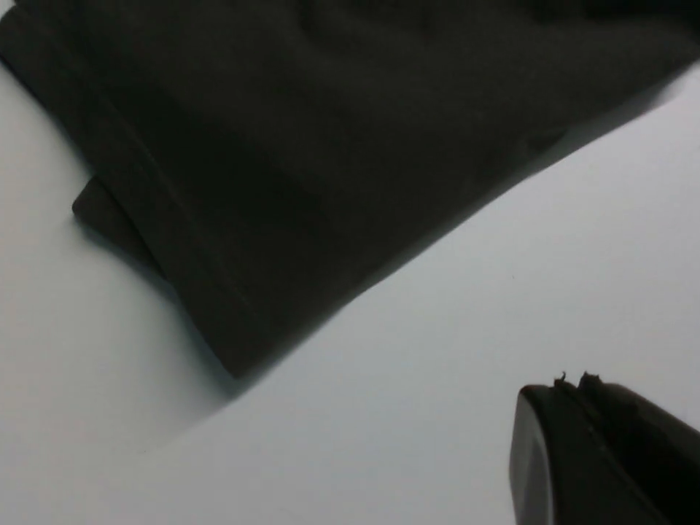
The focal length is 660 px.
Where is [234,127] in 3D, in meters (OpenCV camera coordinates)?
(-0.055, -0.064, 0.310)

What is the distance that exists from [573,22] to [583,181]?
0.082m

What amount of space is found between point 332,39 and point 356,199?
0.292 feet

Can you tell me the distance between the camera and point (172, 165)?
308 mm

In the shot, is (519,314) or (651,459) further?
(519,314)

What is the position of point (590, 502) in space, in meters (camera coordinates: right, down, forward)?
(0.030, 0.030, 0.083)

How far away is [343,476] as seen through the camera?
27.6cm

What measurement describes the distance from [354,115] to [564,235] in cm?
11.5

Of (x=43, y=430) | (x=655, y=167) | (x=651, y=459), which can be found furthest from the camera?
(x=655, y=167)

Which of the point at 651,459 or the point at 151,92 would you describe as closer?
the point at 651,459

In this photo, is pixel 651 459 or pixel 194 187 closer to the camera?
pixel 651 459

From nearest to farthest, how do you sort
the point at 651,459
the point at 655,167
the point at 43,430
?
1. the point at 651,459
2. the point at 43,430
3. the point at 655,167

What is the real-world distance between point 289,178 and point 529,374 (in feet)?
0.460

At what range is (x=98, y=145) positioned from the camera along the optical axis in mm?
308

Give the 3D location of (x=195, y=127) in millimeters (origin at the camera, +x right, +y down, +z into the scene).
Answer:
(-73, -64, 309)

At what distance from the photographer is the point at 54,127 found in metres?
0.312

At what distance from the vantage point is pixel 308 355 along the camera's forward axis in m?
0.290

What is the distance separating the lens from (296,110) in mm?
320

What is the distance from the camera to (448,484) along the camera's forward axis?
0.279 m

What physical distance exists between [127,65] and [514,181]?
0.195 metres

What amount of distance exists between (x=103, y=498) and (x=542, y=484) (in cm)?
22.0

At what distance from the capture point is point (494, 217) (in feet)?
1.030

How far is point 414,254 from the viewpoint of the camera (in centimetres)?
30.5
